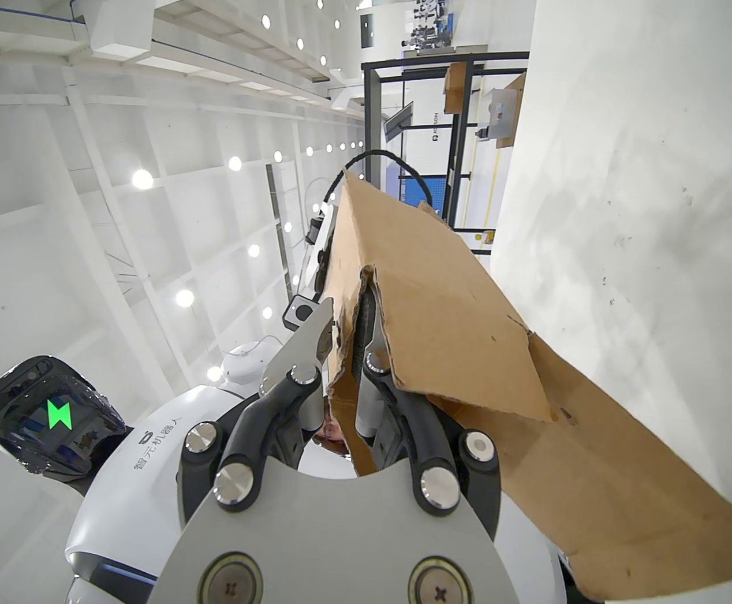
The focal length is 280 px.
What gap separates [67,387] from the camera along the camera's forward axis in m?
0.41

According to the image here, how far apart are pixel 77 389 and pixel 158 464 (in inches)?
10.77

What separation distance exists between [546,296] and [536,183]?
0.518 feet

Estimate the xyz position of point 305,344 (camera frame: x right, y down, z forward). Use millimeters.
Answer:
(-25, 17, 103)

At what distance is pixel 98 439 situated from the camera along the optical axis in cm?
41.0

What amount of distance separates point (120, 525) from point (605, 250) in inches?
22.07

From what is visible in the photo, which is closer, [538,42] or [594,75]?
[594,75]

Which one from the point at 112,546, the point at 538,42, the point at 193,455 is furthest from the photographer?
the point at 538,42

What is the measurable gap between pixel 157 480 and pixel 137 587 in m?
0.11

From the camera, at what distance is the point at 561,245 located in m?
0.31

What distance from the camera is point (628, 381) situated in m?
0.19

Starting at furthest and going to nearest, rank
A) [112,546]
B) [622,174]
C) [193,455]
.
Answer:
[112,546]
[622,174]
[193,455]

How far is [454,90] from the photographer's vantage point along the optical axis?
110.8 centimetres

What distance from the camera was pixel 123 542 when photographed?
0.866 ft

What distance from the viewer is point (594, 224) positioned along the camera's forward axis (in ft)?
0.81

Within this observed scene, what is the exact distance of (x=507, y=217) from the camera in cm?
49.7

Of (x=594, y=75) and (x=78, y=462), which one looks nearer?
(x=594, y=75)

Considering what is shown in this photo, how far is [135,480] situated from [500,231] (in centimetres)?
68.0

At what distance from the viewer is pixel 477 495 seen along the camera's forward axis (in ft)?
0.22

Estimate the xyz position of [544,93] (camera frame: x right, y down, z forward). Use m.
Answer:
(0.228, -0.265, 0.347)

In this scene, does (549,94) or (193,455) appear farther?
(549,94)

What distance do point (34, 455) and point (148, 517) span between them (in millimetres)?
272

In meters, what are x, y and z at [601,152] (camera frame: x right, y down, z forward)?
(0.202, -0.127, 0.236)
